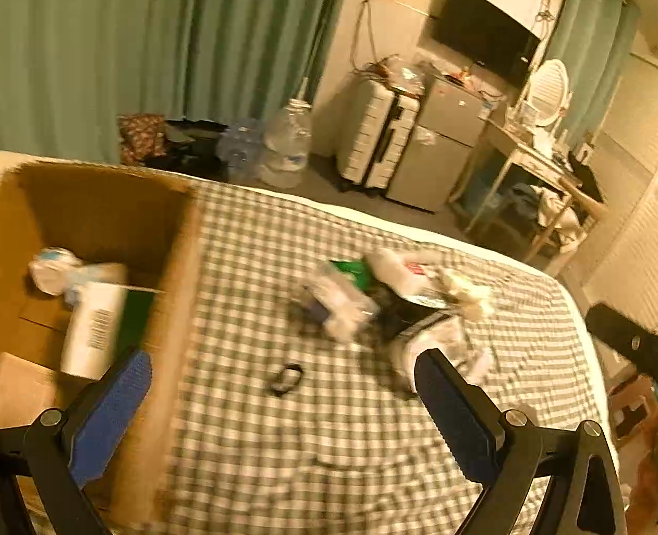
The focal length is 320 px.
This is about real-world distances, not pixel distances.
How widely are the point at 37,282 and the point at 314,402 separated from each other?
1.064ft

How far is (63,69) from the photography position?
1.859 ft

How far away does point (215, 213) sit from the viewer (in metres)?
0.424

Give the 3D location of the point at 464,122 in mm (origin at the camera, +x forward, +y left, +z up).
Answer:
(1480, -743, 749)

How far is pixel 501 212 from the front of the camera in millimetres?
1738

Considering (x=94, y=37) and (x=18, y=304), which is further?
(x=94, y=37)

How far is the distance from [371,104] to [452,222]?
2.990ft

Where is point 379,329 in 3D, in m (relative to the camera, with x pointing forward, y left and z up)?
(0.400, -0.065, -0.077)

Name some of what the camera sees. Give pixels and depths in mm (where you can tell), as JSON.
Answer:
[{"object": "checked bed cover", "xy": [295, 449], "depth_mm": 272}, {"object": "brown card", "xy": [16, 389]}, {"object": "open cardboard box", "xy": [97, 209], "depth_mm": 253}, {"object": "small black clip", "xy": [287, 379], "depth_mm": 320}, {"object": "tissue pack", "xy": [60, 269], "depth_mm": 248}]

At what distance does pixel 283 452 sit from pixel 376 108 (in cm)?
150.9

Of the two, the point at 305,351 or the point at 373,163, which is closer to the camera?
the point at 305,351

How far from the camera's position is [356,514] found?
0.241 metres

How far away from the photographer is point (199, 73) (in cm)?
155.8

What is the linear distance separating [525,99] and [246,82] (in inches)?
69.81

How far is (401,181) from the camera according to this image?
1.722 metres

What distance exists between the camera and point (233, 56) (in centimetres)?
152.8

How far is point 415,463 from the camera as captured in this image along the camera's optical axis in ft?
0.963

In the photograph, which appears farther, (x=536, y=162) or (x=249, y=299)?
(x=536, y=162)
